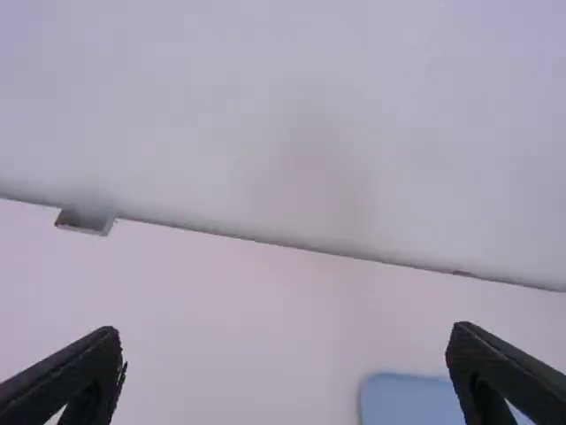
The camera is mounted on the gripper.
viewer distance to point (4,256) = 15 in
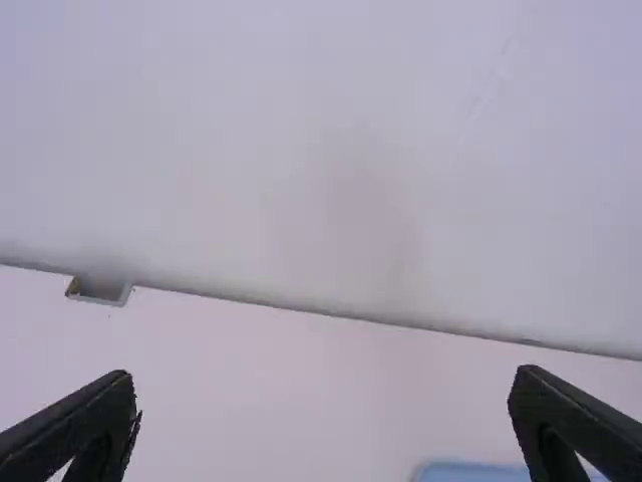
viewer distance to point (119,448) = 3 in
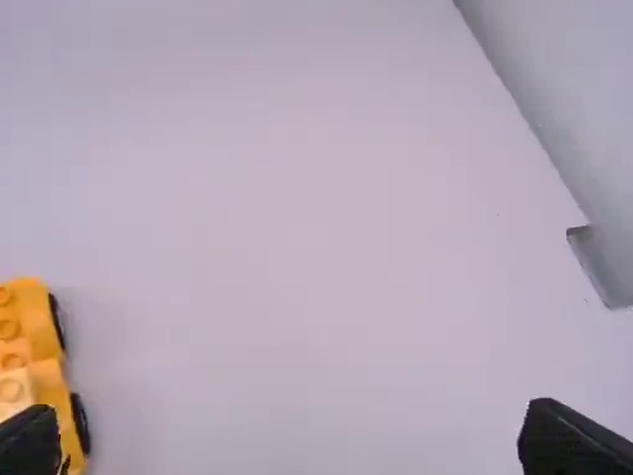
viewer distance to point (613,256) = 15 in
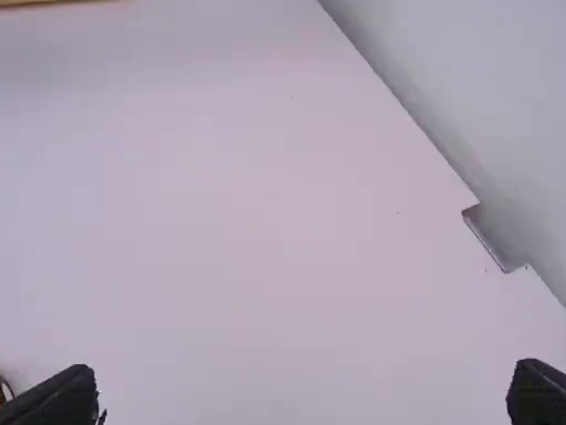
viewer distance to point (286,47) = 18 in
